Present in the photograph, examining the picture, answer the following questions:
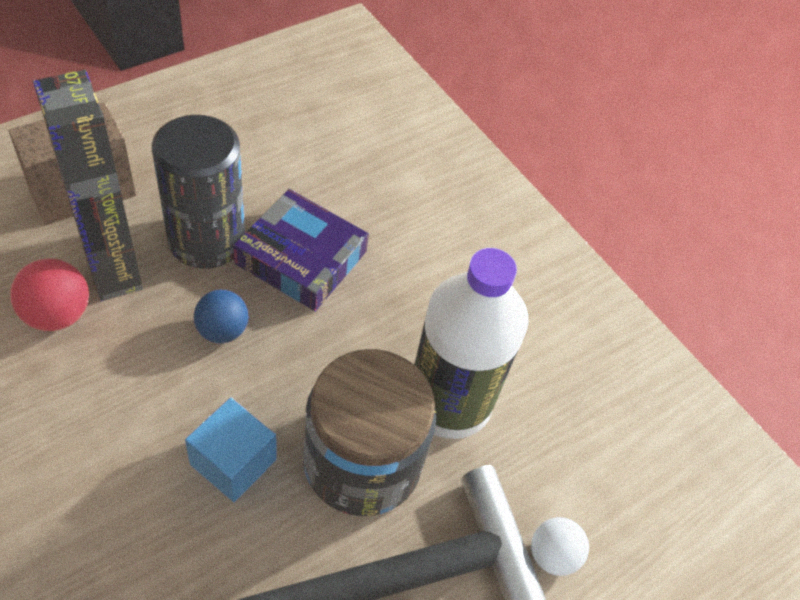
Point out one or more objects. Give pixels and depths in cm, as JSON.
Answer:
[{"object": "bottle", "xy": [471, 342], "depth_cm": 58.3}, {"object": "box", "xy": [90, 180], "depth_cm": 61.3}]

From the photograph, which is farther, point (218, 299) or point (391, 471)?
point (218, 299)

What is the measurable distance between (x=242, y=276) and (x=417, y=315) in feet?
0.501

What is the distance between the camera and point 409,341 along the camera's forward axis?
0.735m

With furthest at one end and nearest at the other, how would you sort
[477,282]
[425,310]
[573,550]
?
[425,310], [573,550], [477,282]

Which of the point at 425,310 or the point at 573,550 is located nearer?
the point at 573,550

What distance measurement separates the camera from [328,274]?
73.0 centimetres

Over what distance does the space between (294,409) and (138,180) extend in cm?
27.2

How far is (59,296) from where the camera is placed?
0.667m

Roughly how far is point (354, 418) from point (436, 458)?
122 mm

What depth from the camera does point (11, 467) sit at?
0.638 meters

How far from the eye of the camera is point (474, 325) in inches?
22.75

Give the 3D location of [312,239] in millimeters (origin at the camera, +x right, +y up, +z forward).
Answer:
(-74, 51, 749)

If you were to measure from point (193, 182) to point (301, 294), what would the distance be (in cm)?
13.2

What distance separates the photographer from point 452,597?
61.9 cm

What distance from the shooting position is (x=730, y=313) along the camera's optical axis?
167.8 cm

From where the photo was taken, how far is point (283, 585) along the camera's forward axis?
61.1cm

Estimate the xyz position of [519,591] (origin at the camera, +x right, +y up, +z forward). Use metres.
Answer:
(0.081, -0.198, 0.601)
